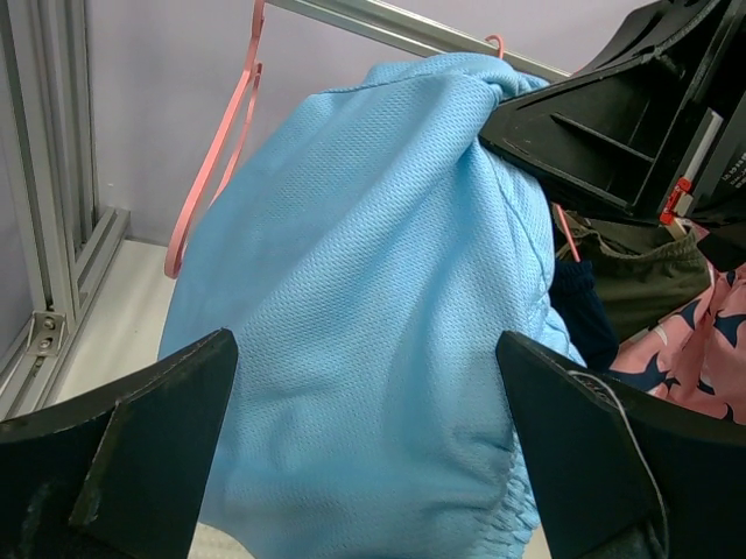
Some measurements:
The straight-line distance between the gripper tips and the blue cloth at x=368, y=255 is 29 mm.
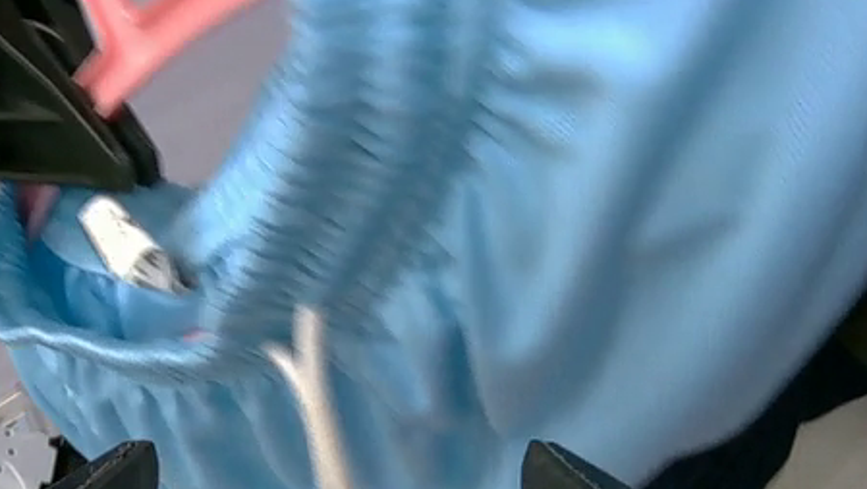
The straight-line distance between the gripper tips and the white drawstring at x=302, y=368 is 62 mm.
